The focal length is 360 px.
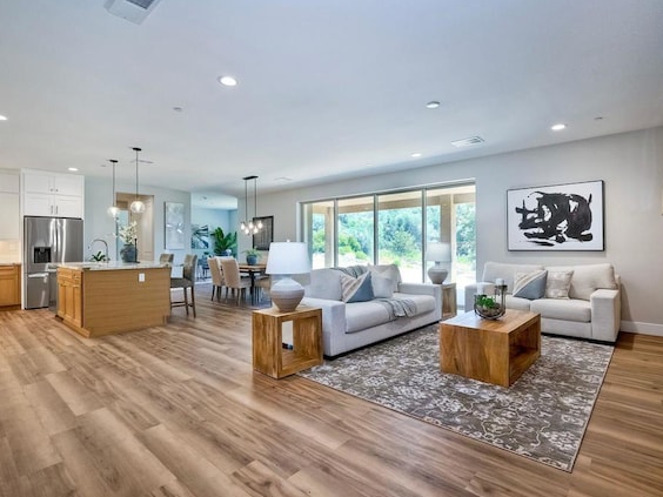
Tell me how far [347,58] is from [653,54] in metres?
2.25

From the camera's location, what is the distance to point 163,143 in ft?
16.0

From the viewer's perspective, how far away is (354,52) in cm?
259

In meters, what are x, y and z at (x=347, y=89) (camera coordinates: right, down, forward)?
(0.14, -1.43, 3.22)

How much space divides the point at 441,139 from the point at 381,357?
2932 mm

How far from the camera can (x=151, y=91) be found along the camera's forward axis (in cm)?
323

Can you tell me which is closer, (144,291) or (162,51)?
(162,51)

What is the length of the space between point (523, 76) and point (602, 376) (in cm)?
261

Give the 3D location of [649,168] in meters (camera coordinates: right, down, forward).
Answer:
(3.88, -0.98, 4.28)

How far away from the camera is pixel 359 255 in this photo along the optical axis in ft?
25.0

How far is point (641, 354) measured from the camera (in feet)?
11.7

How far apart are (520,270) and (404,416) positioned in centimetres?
347

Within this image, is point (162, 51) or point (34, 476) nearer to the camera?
point (34, 476)

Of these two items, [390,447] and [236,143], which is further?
[236,143]

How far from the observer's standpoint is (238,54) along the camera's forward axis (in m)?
2.62

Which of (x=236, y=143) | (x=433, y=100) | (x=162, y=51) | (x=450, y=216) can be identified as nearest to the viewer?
(x=162, y=51)

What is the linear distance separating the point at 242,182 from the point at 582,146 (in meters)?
6.21

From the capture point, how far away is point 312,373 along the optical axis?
124 inches

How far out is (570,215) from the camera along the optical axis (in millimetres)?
4807

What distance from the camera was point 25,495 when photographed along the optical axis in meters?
1.67

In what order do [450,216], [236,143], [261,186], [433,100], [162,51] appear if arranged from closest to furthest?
1. [162,51]
2. [433,100]
3. [236,143]
4. [450,216]
5. [261,186]

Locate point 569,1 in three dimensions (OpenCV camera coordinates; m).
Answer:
(1.38, -1.43, 2.04)

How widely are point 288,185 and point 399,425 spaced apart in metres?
6.68
